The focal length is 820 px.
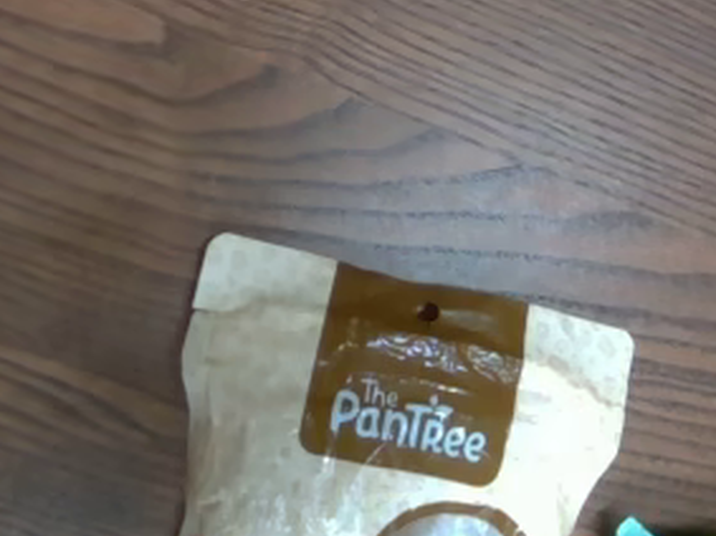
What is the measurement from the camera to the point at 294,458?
26.2cm

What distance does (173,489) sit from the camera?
290 millimetres

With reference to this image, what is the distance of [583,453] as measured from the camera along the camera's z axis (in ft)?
0.935

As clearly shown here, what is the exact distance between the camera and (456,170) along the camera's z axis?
0.298 m

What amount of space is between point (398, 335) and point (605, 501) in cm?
11.0

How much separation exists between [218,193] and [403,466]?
0.371ft

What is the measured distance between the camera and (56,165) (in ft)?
0.932

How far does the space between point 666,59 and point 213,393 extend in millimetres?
204

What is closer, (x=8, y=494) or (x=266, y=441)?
(x=266, y=441)

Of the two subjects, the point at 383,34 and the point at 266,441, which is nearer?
the point at 266,441

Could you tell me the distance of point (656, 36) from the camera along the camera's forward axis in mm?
304

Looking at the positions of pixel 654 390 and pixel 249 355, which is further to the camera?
pixel 654 390

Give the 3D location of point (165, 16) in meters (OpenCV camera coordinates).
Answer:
(-0.066, -0.086, 0.286)

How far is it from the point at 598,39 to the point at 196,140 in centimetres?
15.0

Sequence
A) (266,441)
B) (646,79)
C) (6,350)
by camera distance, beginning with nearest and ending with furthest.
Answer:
(266,441)
(6,350)
(646,79)

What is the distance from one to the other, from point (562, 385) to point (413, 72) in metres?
0.123

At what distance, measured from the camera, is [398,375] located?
269mm

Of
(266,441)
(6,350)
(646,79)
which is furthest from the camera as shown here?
(646,79)

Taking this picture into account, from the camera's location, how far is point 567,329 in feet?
0.954

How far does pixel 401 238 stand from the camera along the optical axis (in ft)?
0.971

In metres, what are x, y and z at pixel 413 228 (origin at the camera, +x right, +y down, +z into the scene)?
(0.020, -0.014, 0.297)

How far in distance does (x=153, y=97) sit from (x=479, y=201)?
0.120 metres

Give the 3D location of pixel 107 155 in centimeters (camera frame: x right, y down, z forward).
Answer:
(-8.6, -3.8, 28.5)
